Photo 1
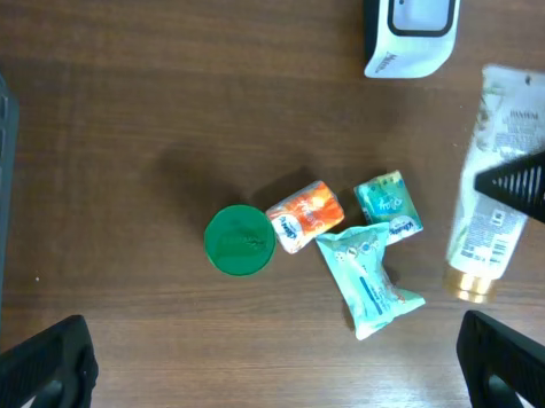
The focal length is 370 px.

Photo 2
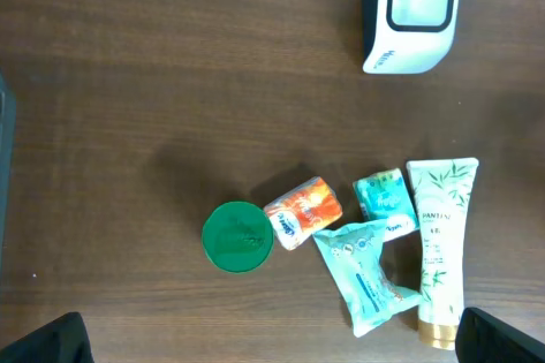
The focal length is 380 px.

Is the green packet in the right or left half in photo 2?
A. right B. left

A

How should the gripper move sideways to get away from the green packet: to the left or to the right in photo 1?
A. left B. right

A

